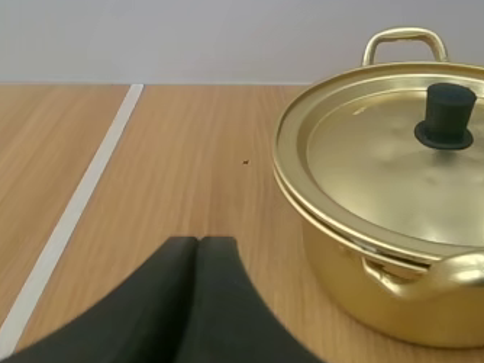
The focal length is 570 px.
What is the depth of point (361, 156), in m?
0.27
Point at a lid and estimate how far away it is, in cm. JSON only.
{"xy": [429, 163], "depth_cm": 25.8}
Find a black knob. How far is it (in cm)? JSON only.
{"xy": [448, 106], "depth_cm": 25.8}
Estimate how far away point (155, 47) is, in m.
0.48
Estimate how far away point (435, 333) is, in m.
0.25
